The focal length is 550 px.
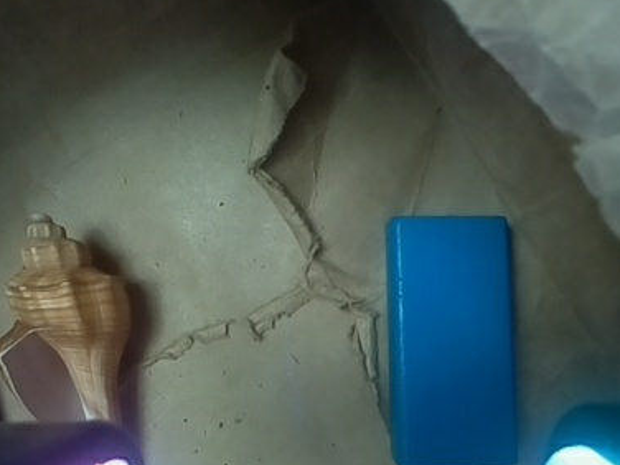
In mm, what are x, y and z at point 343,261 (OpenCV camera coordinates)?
(9, 8, 151)

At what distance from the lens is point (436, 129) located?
0.502ft

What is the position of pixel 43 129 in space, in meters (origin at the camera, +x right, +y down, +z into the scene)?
(-0.076, -0.030, 0.156)

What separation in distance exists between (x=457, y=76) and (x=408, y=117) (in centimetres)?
1.8

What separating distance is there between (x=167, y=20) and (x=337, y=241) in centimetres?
7.8

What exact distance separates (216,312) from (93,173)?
0.053m

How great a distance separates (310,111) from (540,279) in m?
0.078

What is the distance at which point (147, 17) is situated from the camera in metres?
0.153

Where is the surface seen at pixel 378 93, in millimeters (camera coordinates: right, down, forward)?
(19, -39, 153)

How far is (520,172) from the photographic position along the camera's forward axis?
0.150 metres

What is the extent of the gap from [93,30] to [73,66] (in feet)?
0.038

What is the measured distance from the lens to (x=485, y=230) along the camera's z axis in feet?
0.445

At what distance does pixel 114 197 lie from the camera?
6.17 inches

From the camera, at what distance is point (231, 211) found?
0.510 feet

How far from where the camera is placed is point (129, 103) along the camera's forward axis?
0.515ft

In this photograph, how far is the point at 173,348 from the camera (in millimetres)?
153

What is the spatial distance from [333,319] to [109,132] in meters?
0.083

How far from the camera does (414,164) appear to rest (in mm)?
152
